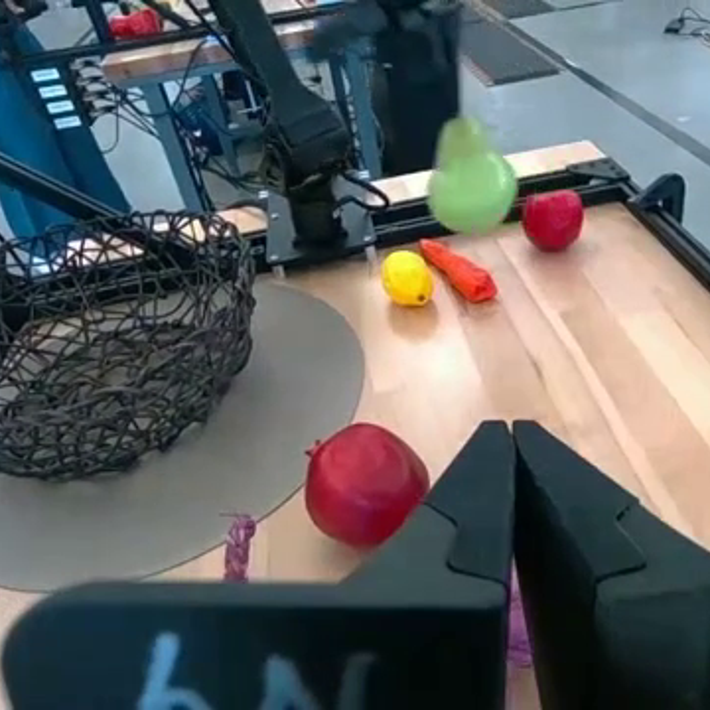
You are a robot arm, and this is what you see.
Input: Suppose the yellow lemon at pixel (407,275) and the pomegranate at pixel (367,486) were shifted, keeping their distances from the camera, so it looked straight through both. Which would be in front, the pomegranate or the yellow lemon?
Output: the pomegranate
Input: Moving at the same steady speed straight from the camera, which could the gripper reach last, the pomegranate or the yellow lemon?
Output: the yellow lemon
